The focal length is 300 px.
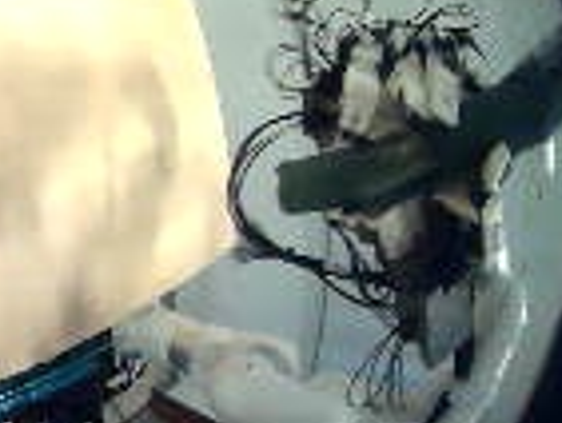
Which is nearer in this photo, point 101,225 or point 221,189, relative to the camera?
point 101,225

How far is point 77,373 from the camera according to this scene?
0.451 metres

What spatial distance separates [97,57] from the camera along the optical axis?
39.9 centimetres

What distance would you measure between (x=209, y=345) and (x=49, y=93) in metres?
0.464

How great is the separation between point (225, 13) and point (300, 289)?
114.3cm

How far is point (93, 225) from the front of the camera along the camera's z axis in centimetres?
40.1

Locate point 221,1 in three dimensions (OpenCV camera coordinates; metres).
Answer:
(-0.133, -0.830, 1.122)

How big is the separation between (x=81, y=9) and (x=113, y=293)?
1.646 ft

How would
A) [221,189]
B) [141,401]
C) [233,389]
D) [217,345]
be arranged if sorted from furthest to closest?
[141,401] → [221,189] → [217,345] → [233,389]

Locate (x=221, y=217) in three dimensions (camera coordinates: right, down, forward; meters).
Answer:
(-0.149, 0.015, 0.812)

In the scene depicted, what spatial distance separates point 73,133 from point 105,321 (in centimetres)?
31.8

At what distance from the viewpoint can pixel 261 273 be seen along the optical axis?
4.697 ft

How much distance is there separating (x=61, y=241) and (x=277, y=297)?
1169 mm

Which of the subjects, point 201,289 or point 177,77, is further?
point 201,289

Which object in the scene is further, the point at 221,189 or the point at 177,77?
the point at 221,189

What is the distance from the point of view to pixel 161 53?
22.66 inches

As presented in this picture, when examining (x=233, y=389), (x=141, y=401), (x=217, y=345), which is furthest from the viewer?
(x=141, y=401)

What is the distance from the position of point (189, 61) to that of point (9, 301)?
65.7cm

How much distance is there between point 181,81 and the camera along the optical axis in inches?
25.29

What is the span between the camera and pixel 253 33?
114.1 centimetres

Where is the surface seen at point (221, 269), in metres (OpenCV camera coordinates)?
(-0.262, 0.269, 1.492)

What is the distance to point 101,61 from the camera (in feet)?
1.338

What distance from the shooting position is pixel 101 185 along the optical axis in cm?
41.3
